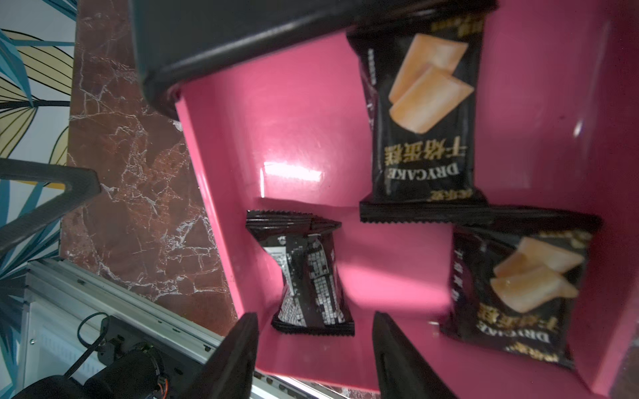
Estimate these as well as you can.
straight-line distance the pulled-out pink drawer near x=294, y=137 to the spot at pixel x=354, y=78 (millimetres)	40
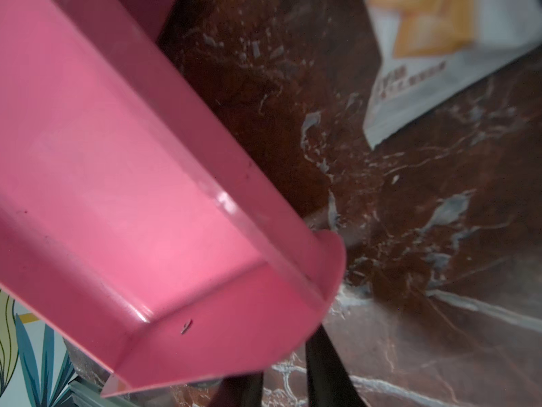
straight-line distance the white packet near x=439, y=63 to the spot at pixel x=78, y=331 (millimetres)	231
